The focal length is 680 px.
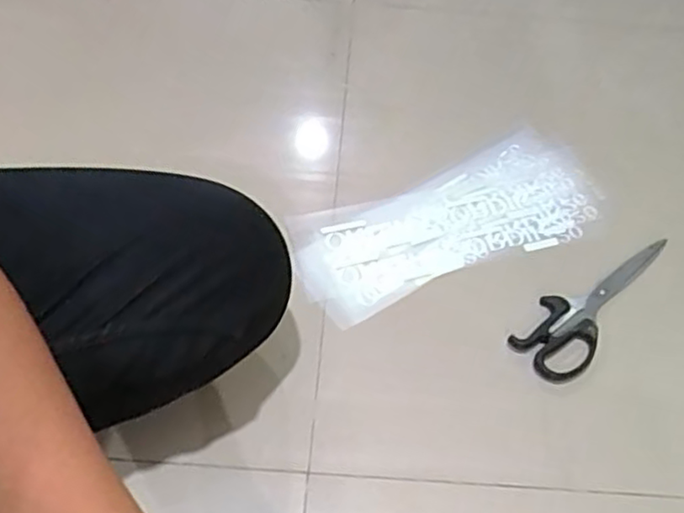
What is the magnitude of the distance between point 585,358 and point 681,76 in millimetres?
641

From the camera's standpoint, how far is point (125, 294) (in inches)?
15.81

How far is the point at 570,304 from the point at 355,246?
0.199 m

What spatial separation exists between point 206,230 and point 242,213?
38 mm

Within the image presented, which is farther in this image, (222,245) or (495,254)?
(495,254)

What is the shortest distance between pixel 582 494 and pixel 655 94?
73.5cm

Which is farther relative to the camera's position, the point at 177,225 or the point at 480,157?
the point at 480,157

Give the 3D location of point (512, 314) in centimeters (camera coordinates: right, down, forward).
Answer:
(14.7, 5.0, 57.6)

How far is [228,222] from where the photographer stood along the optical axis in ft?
1.554

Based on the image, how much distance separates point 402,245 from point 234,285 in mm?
240

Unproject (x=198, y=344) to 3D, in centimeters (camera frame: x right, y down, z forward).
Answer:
(-8.9, 5.4, 42.2)

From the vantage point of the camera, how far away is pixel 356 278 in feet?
1.997

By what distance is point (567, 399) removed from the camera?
1.783 ft

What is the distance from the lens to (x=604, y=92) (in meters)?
1.052

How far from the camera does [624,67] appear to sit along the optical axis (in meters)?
1.024

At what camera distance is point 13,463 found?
12.52 inches

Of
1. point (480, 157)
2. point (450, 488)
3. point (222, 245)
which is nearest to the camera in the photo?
point (222, 245)

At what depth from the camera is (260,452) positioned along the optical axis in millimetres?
516

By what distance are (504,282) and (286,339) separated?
0.200 m

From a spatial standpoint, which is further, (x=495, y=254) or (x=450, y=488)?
(x=495, y=254)

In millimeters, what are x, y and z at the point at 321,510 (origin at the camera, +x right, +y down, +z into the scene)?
(-15, 189, 503)

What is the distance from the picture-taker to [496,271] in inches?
24.13

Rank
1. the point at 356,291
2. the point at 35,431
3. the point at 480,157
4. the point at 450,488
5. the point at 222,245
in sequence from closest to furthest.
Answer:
the point at 35,431 → the point at 222,245 → the point at 450,488 → the point at 356,291 → the point at 480,157
